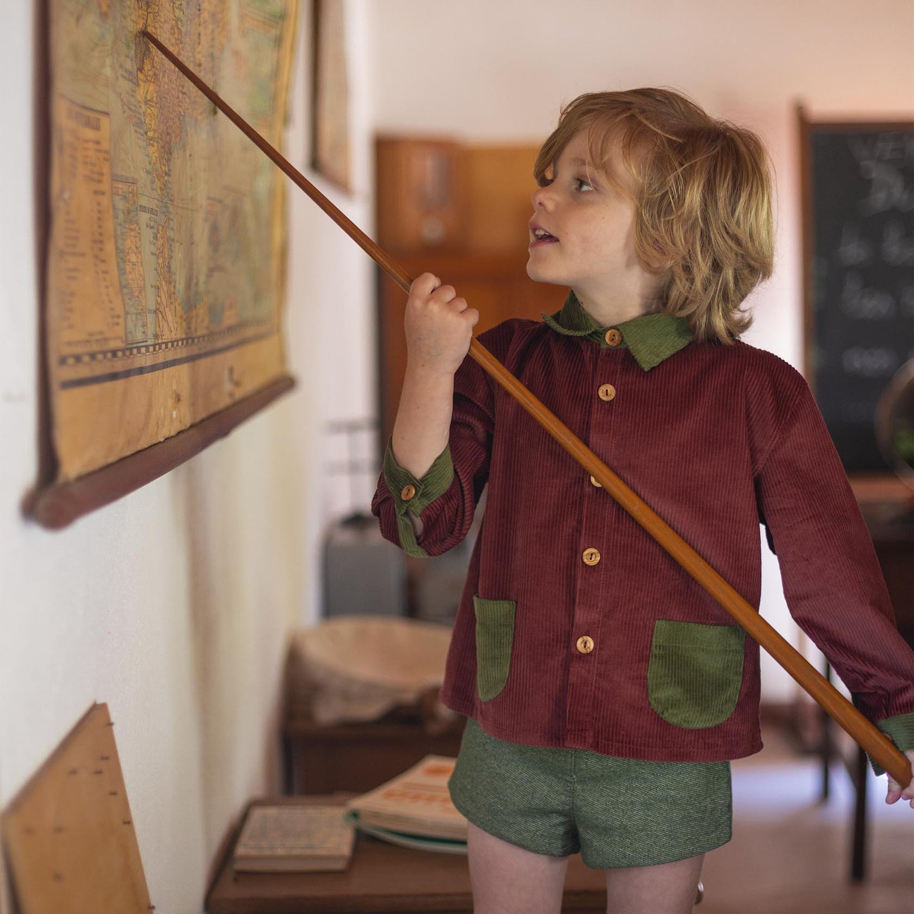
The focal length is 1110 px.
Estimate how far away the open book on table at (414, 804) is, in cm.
157.9
